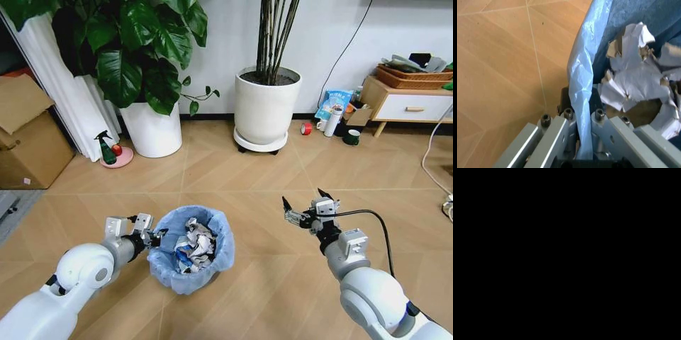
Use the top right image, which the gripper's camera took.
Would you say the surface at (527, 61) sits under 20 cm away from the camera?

no

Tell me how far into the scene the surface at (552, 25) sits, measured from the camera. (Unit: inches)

Approximately 21.4 in.

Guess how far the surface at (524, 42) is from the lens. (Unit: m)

Around 0.488 m.

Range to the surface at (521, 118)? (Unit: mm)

Around 400 mm.

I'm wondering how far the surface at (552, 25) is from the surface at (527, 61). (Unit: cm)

approx 18.4 cm

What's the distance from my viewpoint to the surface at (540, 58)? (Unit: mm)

It's about 478 mm away.

